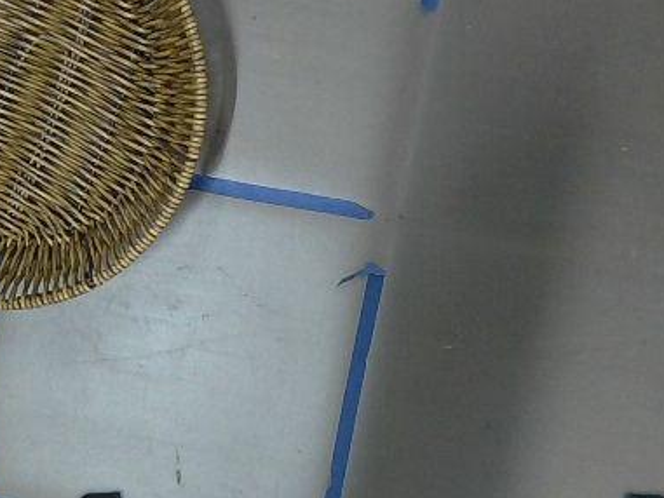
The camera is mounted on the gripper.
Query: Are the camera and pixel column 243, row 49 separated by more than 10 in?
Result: yes
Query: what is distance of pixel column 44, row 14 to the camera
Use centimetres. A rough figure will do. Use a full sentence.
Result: From the lens, pixel column 44, row 14 is about 47 cm away.
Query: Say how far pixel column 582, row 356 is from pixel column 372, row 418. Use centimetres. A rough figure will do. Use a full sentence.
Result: distance from pixel column 582, row 356 to pixel column 372, row 418 is roughly 13 cm
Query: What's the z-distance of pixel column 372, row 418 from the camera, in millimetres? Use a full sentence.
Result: The distance from the camera to pixel column 372, row 418 is 512 mm.
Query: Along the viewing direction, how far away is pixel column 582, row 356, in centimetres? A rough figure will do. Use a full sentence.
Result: Pixel column 582, row 356 appears at a camera distance of 50 cm.
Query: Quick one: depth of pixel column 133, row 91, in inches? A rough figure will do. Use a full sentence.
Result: Pixel column 133, row 91 has a depth from the camera of 19 in.
